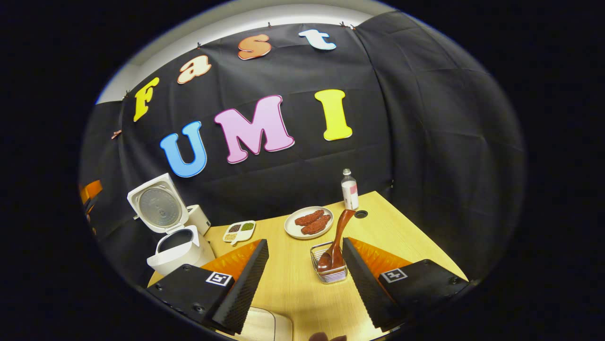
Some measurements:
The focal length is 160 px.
the spot at pixel column 220, row 184/the chopstick holder located at column 329, row 274 farther from lens ... The spot at pixel column 220, row 184.
the spot at pixel column 403, row 169 camera range ... 29.3 inches.
distance the chopstick holder located at column 329, row 274 to the spot at pixel column 401, row 99 ... 37.2 inches.
camera proximity the spot at pixel column 281, row 237 vs the spot at pixel column 337, row 133 ... The spot at pixel column 281, row 237.
true distance the spot at pixel column 374, row 178 to the spot at pixel column 337, row 133 ... 15.0 inches.
range the spot at pixel column 250, row 110 to the spot at pixel column 220, row 184 ... 18.3 inches.
viewer distance to the spot at pixel column 374, row 178 ... 32.9 inches.
